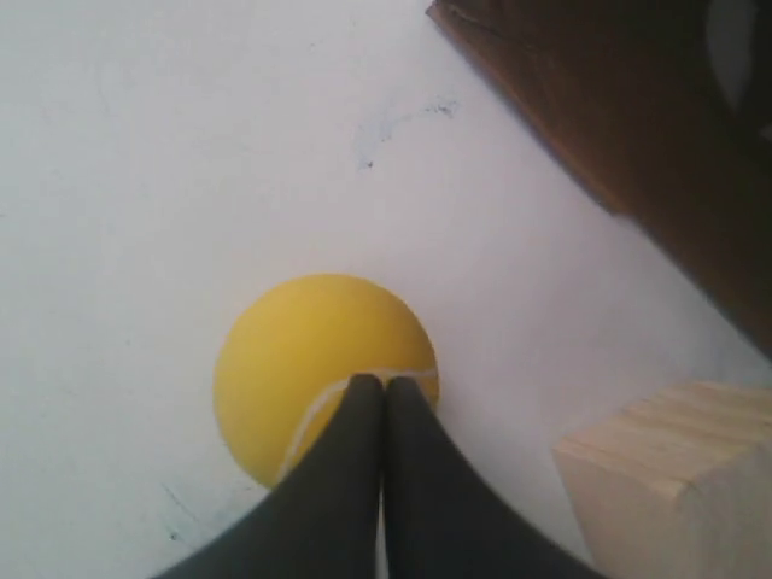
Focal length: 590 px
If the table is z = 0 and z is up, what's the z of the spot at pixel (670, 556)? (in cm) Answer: 4.8 cm
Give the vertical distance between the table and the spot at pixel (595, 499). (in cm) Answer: 1.8 cm
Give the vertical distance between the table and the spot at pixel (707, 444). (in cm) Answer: 4.8 cm
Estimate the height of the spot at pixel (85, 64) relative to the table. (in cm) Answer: 0.0 cm
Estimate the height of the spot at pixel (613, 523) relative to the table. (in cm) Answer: 2.4 cm
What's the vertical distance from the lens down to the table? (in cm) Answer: 19.1 cm
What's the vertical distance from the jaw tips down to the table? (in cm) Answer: 7.0 cm
